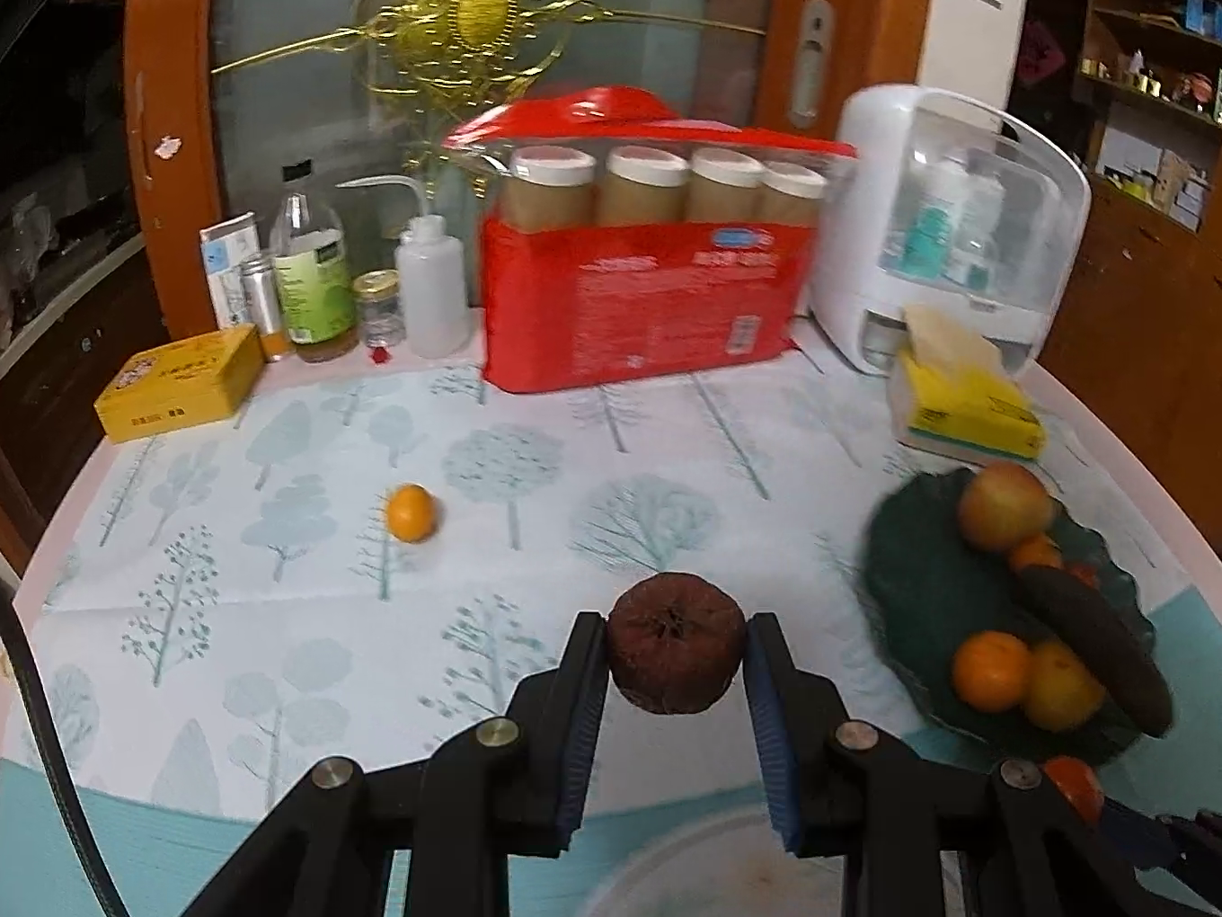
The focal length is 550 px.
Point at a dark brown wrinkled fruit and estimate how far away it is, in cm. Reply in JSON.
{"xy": [677, 634], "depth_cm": 10.6}
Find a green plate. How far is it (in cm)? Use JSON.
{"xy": [927, 589], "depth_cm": 32.4}
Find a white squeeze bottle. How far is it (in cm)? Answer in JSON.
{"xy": [428, 256], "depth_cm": 41.5}
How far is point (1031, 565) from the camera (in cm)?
27.8
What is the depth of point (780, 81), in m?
0.48
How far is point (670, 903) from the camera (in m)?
0.19
